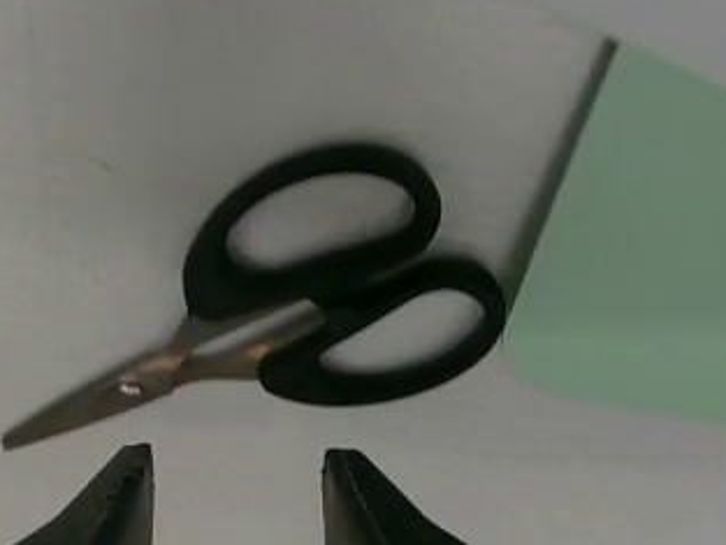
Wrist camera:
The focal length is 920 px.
Q1. Relative to the camera, is the spot at (240,240) farther off than the spot at (414,404)?
A) Yes B) No
A1. B

Q2. At what distance from the camera does the spot at (256,170) appear?
A) 16.0 cm B) 8.4 cm
A2. A

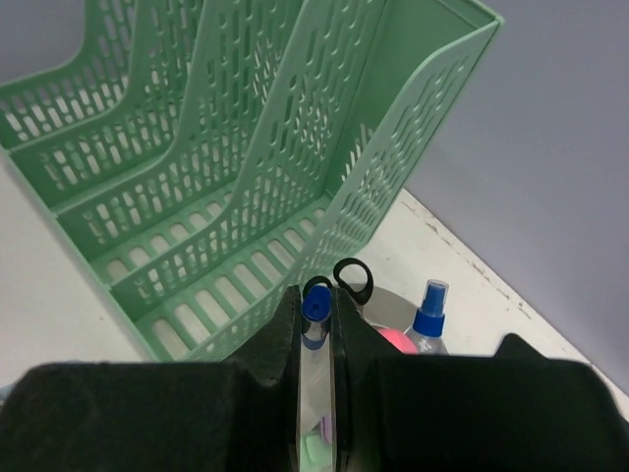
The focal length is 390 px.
Q3. Relative to the camera, is the spot at (261,278) farther off than the spot at (410,61)?
A) Yes B) No
A3. A

Q4. At what distance from the camera does the spot at (113,33) appear?
A) 40.0 cm B) 79.9 cm
A4. A

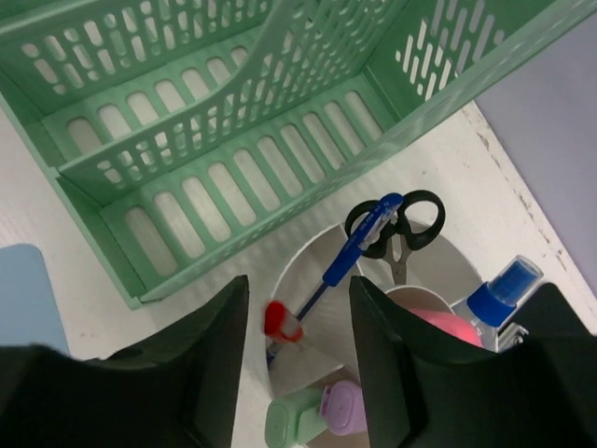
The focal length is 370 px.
Q5. Relative to the camera, is the spot at (343,274) farther off than the spot at (99,121)?
A) Yes B) No
A5. B

Q6. At what distance from the camera does the spot at (29,177) appear?
A) 17.7 cm B) 11.8 cm C) 26.4 cm
A6. C

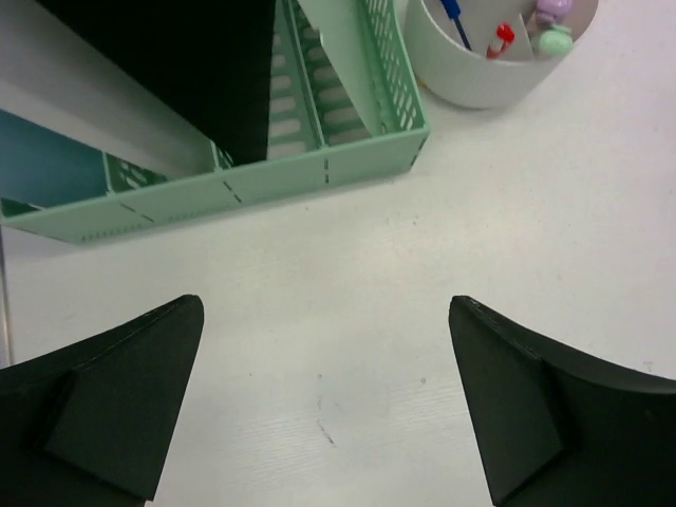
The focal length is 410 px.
Q7. Relative to the camera, is the spot at (398,436) farther off than the spot at (27,43)?
A) No B) Yes
A7. B

Q8. At what distance from the camera does the spot at (367,289) appear?
A) 25.7 cm B) 37.8 cm C) 17.5 cm D) 11.9 cm
A8. B

